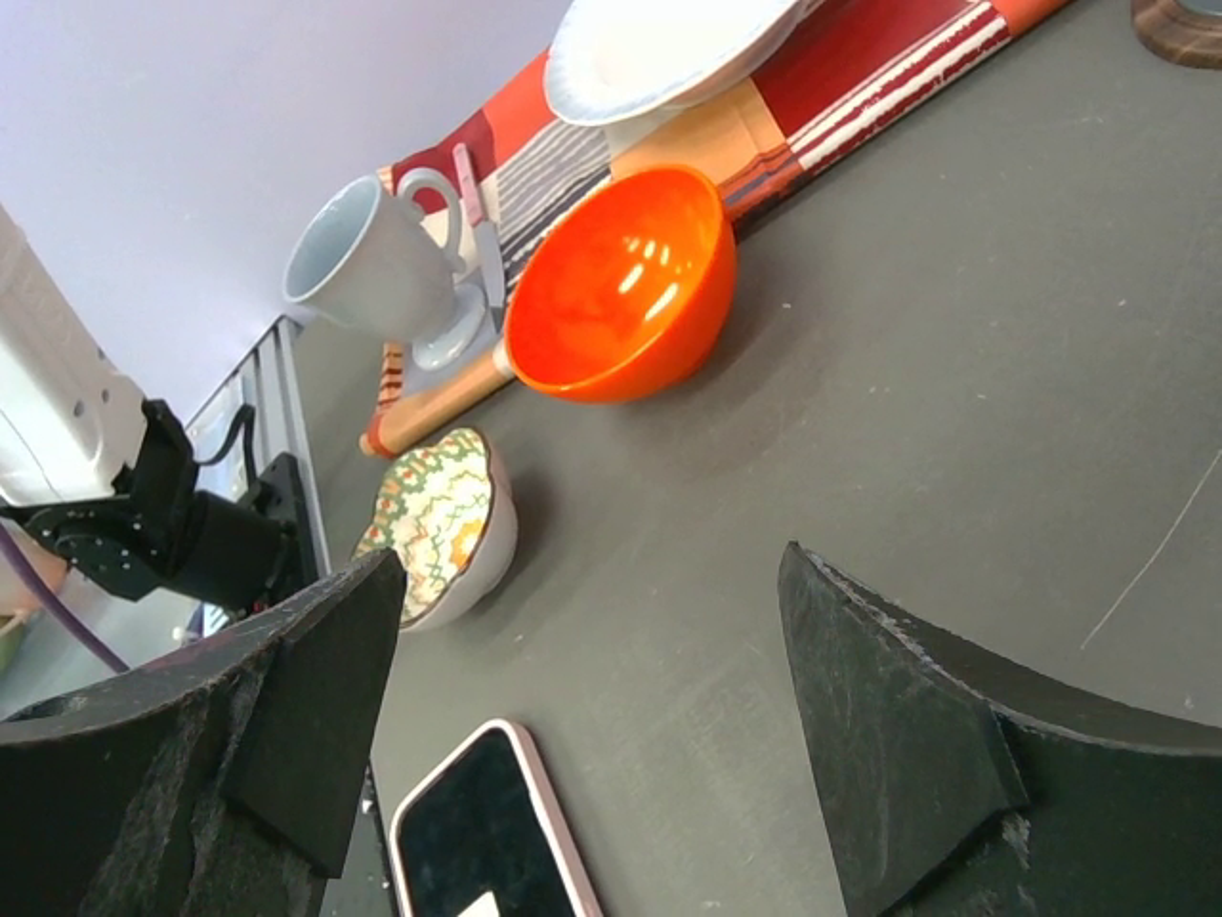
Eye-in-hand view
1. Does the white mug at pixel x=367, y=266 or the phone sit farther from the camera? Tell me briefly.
Farther: the white mug
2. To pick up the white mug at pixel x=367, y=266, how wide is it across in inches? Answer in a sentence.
That'd be about 4.2 inches.
